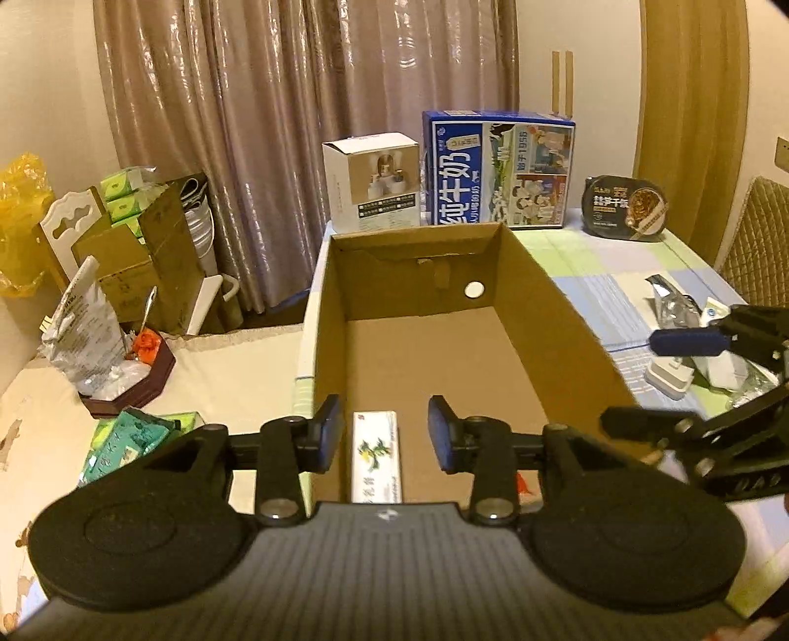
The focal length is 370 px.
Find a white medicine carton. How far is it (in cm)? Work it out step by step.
Position in the image: (376, 456)
Endpoints: (351, 457), (399, 457)
Size in the image = 399 − 351 = 48 px
Actual size ≈ 4.2 cm
Depth = focal length × actual size ÷ size in the image = 370 × 4.2 ÷ 48 = 32.4 cm
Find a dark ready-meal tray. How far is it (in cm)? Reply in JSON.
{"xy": [626, 207], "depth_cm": 62.1}
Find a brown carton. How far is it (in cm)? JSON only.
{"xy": [143, 256], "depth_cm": 86.2}
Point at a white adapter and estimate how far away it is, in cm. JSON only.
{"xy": [670, 377], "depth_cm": 34.4}
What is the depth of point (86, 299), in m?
0.711
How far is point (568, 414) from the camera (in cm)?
30.0
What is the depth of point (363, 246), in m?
0.440
